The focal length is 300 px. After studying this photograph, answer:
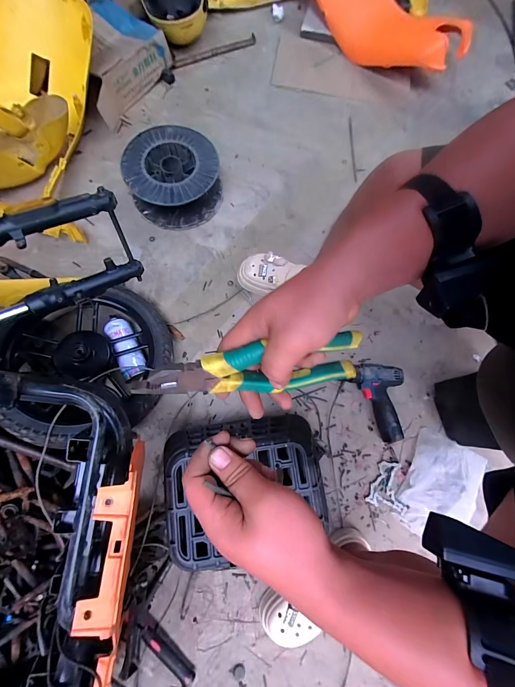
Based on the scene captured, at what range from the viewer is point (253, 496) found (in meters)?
0.22

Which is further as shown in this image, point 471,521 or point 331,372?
point 471,521

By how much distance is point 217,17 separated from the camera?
4.604 feet

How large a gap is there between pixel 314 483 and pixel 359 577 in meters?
0.35

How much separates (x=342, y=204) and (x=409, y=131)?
0.55m

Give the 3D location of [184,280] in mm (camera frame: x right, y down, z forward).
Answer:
(-213, -185, 883)

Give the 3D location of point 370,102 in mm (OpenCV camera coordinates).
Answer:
(461, -987, 1236)

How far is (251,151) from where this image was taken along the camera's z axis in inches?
42.44

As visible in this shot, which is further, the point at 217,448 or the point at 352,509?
the point at 352,509

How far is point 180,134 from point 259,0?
1304 mm

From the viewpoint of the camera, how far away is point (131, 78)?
105.2 centimetres

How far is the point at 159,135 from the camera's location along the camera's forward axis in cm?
88.7

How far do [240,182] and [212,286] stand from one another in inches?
15.97

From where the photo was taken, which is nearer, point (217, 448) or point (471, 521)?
point (217, 448)

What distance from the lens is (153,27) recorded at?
1.09 meters

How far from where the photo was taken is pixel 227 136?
1.07m

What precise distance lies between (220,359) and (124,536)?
34.5 centimetres

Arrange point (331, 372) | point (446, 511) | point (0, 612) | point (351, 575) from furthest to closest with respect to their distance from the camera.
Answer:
point (446, 511) → point (0, 612) → point (331, 372) → point (351, 575)

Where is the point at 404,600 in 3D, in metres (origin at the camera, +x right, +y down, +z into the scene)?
(0.099, 0.173, 0.203)

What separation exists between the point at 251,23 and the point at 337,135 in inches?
33.18

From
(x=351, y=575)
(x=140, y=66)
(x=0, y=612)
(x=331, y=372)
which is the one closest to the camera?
(x=351, y=575)

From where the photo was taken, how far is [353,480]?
769 millimetres

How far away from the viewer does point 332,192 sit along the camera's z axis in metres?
1.04
